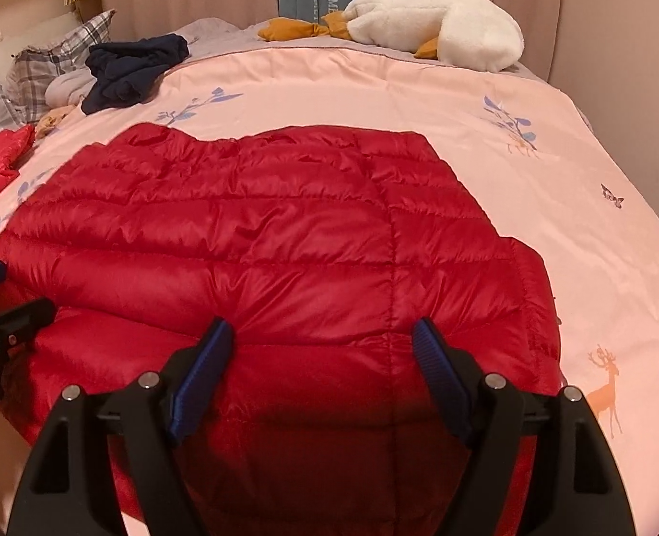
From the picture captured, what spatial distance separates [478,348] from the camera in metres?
0.109

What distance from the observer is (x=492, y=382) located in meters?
0.071

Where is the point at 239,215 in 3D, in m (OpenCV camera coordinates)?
(-0.041, -0.024, 0.129)

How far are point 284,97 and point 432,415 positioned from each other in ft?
1.730

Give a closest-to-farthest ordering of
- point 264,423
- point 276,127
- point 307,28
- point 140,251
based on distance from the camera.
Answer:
point 264,423
point 140,251
point 276,127
point 307,28

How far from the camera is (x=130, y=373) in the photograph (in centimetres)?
9.2

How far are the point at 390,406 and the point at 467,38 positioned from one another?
2.387ft

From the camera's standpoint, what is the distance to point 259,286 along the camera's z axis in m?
0.116

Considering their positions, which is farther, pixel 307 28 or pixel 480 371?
pixel 307 28

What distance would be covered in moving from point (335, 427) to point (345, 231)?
3.16 inches

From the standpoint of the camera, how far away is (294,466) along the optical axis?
0.276ft

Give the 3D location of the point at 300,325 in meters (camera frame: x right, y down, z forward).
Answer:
(-0.011, 0.022, 0.113)

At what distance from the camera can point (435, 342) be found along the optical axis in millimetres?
96

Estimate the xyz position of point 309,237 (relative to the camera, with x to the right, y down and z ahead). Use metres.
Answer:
(-0.009, -0.013, 0.126)

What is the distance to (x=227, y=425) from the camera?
0.298 feet

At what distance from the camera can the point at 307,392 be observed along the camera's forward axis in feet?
0.328

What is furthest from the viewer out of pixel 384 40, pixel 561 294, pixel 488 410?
pixel 384 40

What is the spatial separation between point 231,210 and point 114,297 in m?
0.072

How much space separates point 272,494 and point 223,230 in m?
0.110

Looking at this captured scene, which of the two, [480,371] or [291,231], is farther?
[291,231]

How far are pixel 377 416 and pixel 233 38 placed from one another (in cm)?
118.8

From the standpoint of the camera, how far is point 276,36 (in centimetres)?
69.8

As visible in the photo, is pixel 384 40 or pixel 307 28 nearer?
pixel 384 40
